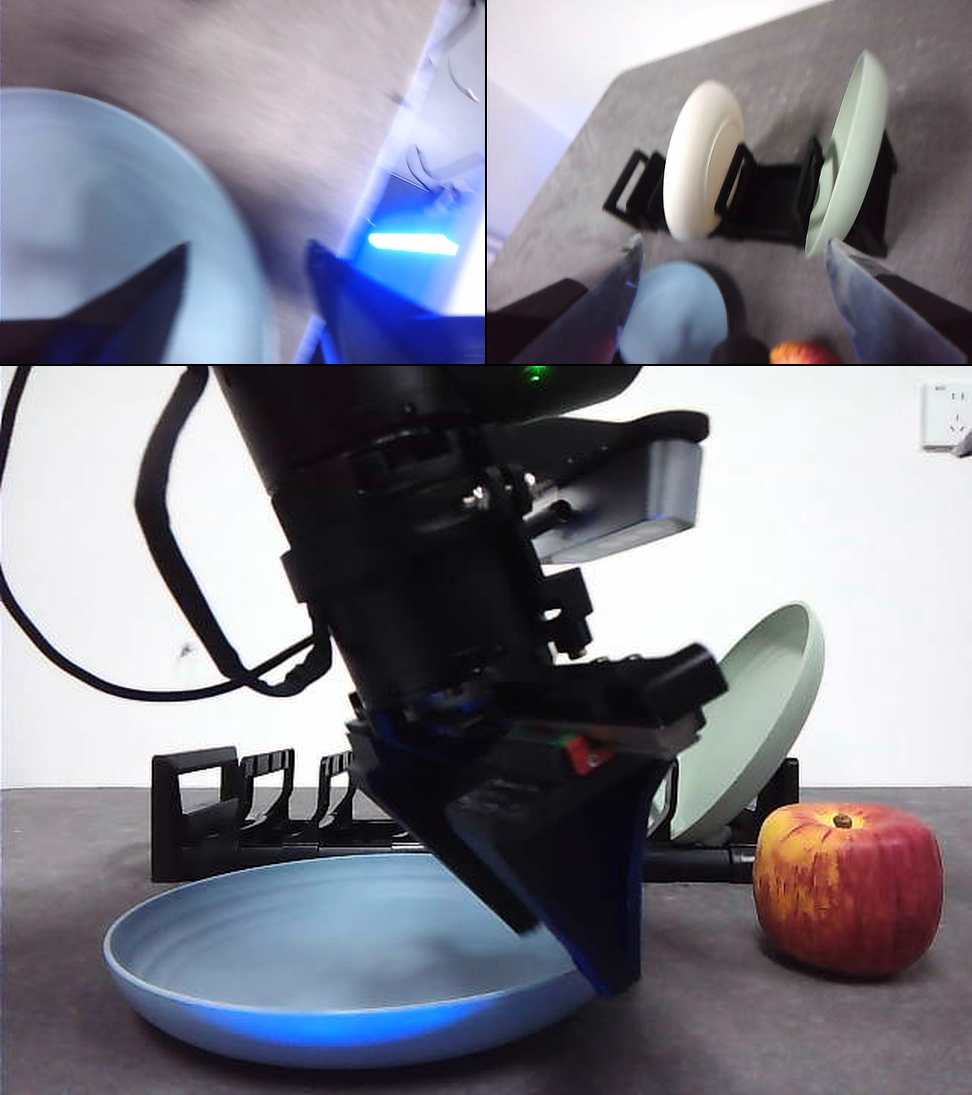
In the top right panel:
Give the depth of the green plate near (852, 152) relative to the camera.
Answer:
23.6 centimeters or so.
What depth does the camera see the white plate near (699, 163) at?
Answer:
About 34.6 centimeters.
Say which is nearer to the lens: the spot at (702, 343) or the spot at (777, 204).
Answer:
The closer one is the spot at (702, 343).
The spot at (600, 34) farther than the blue plate near (677, 322) by?
Answer:
The spot at (600, 34) sits 51.8 centimeters further back.
Between the rack near (768, 202) and the spot at (801, 320), what's closest to the camera?
Answer:
The spot at (801, 320) is in front.
